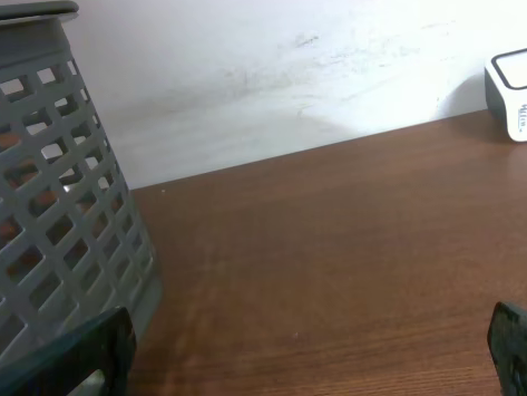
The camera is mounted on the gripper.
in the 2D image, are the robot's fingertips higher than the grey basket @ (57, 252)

No.

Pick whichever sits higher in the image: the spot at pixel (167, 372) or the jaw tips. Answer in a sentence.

In the image, the jaw tips appear higher than the spot at pixel (167, 372).

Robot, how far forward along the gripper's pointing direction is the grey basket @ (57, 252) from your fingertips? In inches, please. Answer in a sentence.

For the fingertips to be even with the grey basket @ (57, 252), the arm must advance 5.2 inches.

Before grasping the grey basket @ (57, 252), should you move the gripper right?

no

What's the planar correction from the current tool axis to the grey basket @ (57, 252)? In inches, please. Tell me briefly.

The gripper should go 6.9 inches left and 2.8 inches down.

